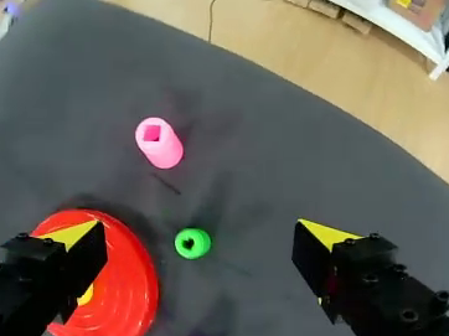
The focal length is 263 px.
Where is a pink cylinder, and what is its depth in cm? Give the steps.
Position in the image: (158, 144)
Endpoints: (142, 154), (175, 133)
Size in the image = √((175 - 142)² + (154 - 133)²) = 39 px
Physical size ≈ 3.7 cm
Distance = focal length · physical size / size in the image = 263 · 3.7 / 39 = 25.0 cm
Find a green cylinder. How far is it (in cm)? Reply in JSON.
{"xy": [191, 245], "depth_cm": 21.3}
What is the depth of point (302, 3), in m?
1.275
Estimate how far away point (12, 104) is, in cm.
35.2
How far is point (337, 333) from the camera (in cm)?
19.1
